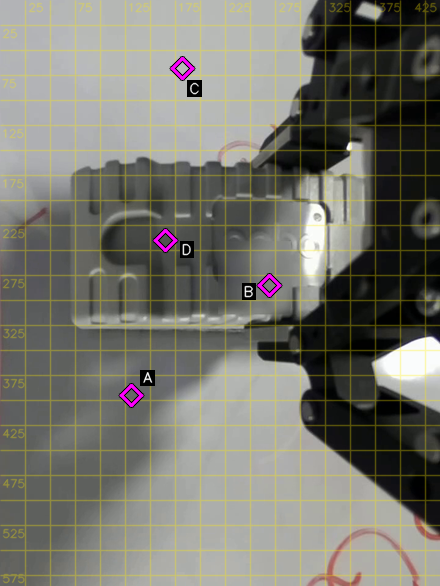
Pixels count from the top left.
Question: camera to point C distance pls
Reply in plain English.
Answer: From where the picture was taken, point C is about 8.1 inches away.

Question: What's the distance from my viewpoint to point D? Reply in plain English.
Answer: From the lens, point D is about 5.5 inches away.

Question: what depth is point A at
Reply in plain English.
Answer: Point A lies at roughly 6.6 inches from the camera.

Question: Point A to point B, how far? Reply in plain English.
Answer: A string stretched from point A to point B would measure 2.8 inches.

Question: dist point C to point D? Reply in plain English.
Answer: The direct distance between point C and point D works out to 4.1 inches.

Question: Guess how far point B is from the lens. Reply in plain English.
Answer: By my estimate, point B is 5.5 inches from the camera.

